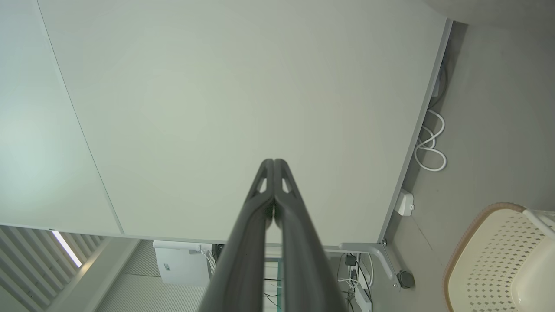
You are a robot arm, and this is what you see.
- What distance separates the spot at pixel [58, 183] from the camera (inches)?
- 33.4 inches.
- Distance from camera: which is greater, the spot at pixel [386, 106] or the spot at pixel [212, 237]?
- The spot at pixel [212, 237].
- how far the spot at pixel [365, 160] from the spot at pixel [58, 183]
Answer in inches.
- 48.8 inches.
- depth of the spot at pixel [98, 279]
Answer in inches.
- 89.8 inches.
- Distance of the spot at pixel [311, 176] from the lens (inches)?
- 31.3 inches.
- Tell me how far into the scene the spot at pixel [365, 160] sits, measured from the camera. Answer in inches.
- 29.7 inches.
